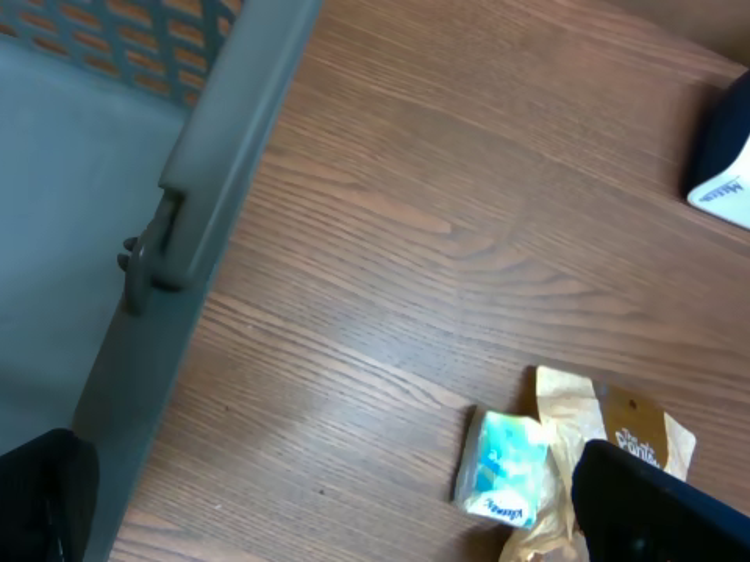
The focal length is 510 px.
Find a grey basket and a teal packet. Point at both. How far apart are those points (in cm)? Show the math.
Grey basket: pixel (21, 108), depth ≈ 34.8 cm
Teal packet: pixel (500, 476), depth ≈ 35.0 cm
Offset in the image plane ≈ 41.9 cm
Depth offset = 35.0 - 34.8 = 0.2 cm
Total distance = sqrt(offset in the image plane^2 + depth offset^2) = sqrt(41.9^2 + 0.2^2) = 41.9 cm
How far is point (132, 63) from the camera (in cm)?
32.4
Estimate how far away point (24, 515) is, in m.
0.08
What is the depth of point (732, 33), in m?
0.45
